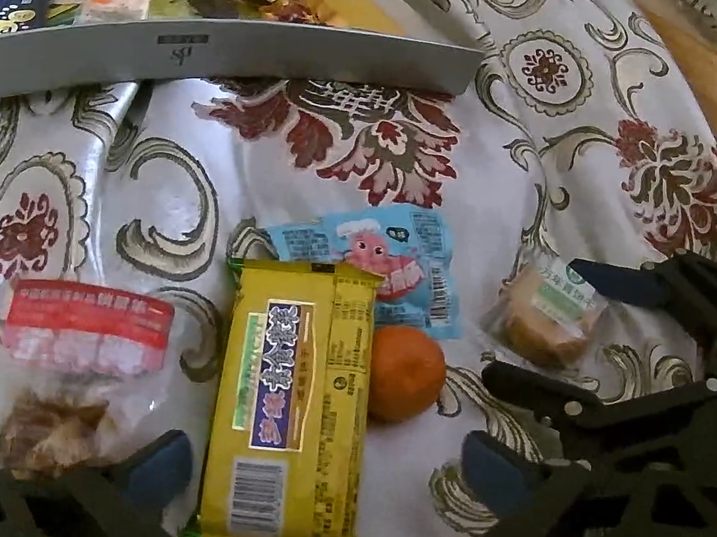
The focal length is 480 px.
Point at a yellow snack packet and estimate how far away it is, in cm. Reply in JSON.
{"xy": [291, 409], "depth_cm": 15.1}
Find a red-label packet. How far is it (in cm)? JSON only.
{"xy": [85, 331], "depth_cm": 13.4}
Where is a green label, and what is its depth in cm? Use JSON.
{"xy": [558, 296], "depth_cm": 20.7}
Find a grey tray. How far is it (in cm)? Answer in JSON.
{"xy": [169, 62], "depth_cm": 19.1}
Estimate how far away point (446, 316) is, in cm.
21.6
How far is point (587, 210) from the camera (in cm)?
25.9
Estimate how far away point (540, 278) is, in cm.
21.1
